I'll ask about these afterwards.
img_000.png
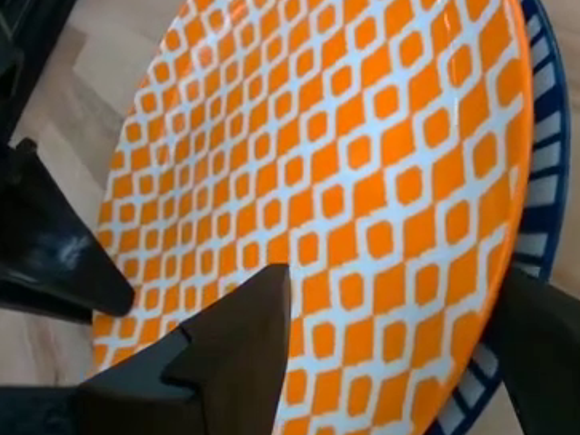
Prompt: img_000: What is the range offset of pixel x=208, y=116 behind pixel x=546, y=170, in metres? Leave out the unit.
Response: 0.142

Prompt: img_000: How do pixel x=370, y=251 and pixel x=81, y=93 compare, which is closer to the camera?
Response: pixel x=370, y=251

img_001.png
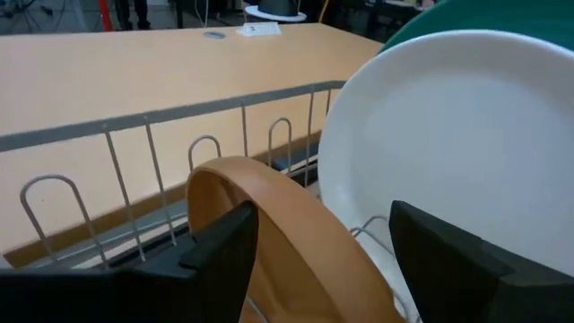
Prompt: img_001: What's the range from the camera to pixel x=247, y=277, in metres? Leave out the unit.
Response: 0.092

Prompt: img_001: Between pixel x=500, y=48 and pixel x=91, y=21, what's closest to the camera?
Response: pixel x=500, y=48

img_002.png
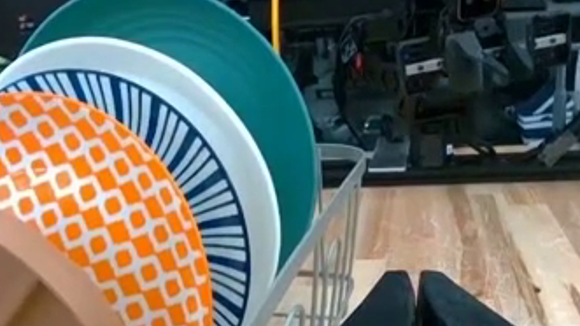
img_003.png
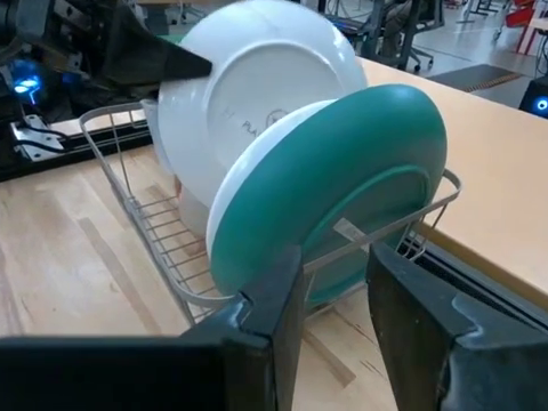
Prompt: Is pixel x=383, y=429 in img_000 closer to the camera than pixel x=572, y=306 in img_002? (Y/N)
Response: Y.

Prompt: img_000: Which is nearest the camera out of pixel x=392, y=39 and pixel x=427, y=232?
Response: pixel x=427, y=232

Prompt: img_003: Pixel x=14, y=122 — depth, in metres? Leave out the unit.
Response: 0.579

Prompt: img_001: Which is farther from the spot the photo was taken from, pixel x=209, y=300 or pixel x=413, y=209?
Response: pixel x=413, y=209

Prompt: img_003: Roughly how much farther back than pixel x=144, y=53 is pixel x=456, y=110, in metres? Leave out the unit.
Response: 0.660

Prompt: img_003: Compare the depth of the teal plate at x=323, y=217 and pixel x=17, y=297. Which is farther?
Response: pixel x=17, y=297

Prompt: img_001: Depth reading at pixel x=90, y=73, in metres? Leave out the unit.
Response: 0.597

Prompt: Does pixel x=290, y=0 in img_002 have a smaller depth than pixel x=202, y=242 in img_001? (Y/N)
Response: N.

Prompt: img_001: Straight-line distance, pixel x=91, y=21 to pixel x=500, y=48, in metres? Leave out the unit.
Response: 2.980

